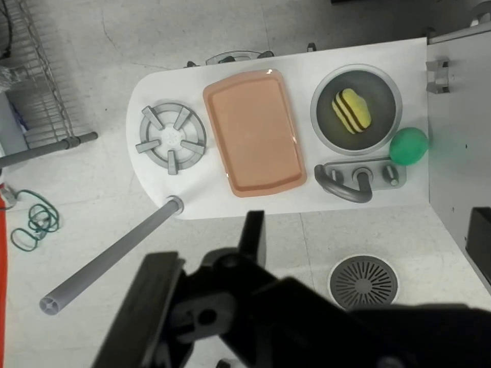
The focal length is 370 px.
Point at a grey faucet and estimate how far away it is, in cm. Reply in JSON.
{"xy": [350, 193], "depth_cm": 56.8}
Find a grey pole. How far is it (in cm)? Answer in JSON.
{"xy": [113, 255], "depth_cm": 56.9}
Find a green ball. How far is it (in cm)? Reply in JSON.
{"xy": [408, 146], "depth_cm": 64.6}
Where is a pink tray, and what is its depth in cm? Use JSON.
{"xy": [255, 132], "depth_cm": 70.1}
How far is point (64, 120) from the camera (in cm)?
122.6
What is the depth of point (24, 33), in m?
1.185
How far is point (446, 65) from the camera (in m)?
0.526
